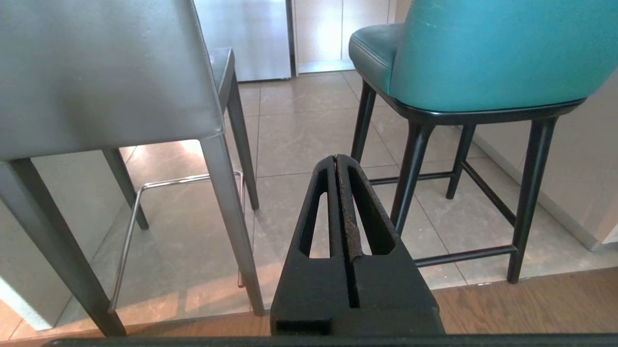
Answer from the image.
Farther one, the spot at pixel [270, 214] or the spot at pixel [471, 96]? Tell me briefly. The spot at pixel [270, 214], it's more distant.
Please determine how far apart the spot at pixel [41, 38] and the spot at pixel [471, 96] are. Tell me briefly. I'd say 601 mm.
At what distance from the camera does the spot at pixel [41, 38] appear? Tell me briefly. Depth: 391 mm.
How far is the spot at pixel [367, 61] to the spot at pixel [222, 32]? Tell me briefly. My estimate is 1630 mm.
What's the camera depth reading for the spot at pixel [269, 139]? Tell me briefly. Approximately 1553 mm.
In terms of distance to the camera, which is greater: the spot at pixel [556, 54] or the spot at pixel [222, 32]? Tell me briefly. The spot at pixel [222, 32] is further away.
